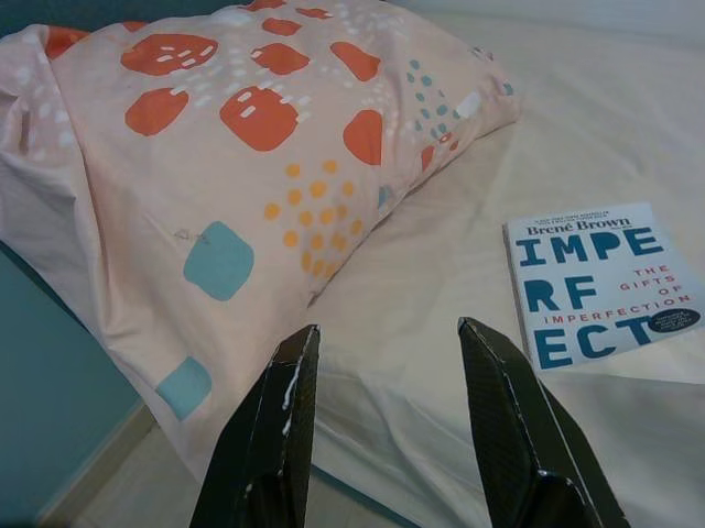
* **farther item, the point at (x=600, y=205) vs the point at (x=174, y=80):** The point at (x=600, y=205)
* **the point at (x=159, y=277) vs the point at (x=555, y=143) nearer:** The point at (x=159, y=277)
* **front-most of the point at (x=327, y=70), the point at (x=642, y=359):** The point at (x=642, y=359)
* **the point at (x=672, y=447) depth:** 31.9 cm
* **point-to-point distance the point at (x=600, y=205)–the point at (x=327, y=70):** 34.3 cm
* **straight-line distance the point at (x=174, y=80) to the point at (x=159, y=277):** 17.8 cm
